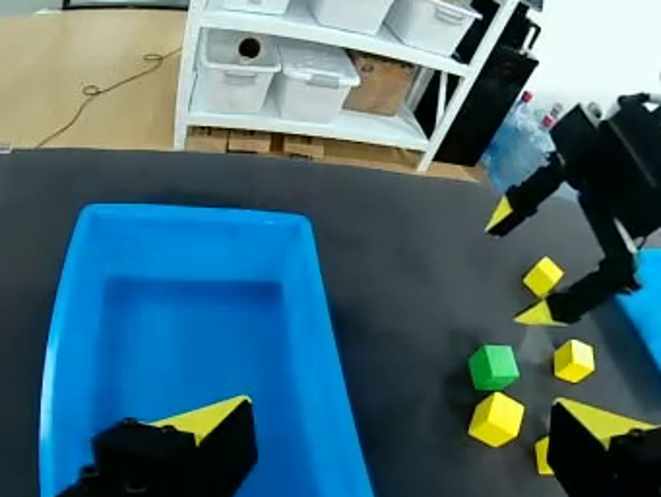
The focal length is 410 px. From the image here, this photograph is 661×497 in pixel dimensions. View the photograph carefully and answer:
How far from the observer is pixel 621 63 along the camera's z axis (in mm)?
1890

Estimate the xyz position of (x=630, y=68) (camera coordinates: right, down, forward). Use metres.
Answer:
(1.877, -1.198, 1.917)

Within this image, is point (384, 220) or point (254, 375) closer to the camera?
point (254, 375)

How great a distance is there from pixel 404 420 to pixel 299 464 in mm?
90

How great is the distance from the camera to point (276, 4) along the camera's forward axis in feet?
4.061

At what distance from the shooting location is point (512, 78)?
1.666 m

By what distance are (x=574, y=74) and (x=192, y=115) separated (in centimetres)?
208.9

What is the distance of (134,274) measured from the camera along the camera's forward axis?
0.301 m

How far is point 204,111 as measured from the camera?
1461mm

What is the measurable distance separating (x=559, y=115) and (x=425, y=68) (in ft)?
2.823

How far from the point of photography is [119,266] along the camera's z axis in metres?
0.292

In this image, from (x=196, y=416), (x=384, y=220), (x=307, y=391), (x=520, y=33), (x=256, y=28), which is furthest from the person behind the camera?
(x=520, y=33)

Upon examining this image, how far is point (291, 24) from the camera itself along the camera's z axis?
4.071ft

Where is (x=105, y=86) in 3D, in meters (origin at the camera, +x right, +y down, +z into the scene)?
(-1.137, -0.778, 1.679)

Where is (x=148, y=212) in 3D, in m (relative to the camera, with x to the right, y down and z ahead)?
(-0.128, -0.025, 0.265)

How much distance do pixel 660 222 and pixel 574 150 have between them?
8.2 centimetres

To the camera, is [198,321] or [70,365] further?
[198,321]

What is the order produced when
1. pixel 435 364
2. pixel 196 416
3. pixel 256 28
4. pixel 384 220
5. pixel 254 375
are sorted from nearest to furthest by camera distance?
1. pixel 196 416
2. pixel 254 375
3. pixel 435 364
4. pixel 384 220
5. pixel 256 28

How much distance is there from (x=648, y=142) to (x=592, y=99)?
8.327 feet

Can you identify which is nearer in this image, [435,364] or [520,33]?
[435,364]

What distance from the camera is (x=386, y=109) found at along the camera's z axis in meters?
1.771

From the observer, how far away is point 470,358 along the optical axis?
34.4cm

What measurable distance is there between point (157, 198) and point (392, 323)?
0.820 feet
